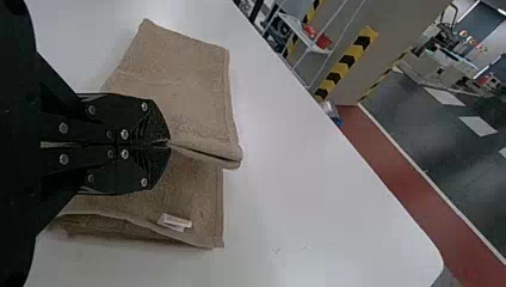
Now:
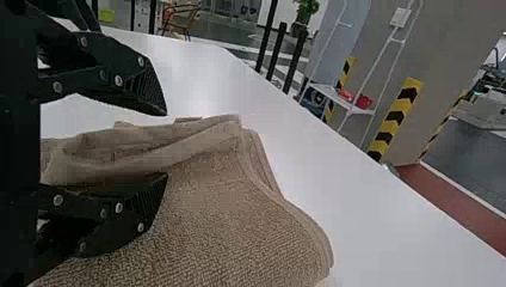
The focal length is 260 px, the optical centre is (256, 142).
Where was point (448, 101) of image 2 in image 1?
[393, 53]
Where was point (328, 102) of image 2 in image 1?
[293, 35]
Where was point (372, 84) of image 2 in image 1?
[335, 25]
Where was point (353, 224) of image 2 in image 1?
[282, 124]
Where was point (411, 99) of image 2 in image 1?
[363, 47]
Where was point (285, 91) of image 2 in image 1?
[253, 16]
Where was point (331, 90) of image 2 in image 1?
[297, 23]
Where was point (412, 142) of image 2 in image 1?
[356, 86]
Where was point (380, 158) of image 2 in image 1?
[326, 96]
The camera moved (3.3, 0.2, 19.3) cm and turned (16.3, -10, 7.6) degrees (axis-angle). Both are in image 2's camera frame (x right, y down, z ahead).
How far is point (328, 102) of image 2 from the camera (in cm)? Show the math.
Match in image 1: (293, 35)
Lens distortion: small
Without the rotation = (293, 35) rotated by (-16.3, 10, -7.6) degrees = (327, 105)
Parallax in y = 105 - 102 = 3 px, too small to triangulate
Estimated depth ~ 262.5 cm
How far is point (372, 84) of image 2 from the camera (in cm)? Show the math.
Match in image 1: (335, 25)
Lens distortion: small
Without the rotation = (335, 25) rotated by (-16.3, 10, -7.6) degrees = (367, 89)
Parallax in x = 367 - 372 = -5 px, too small to triangulate
Estimated depth ~ 219.3 cm
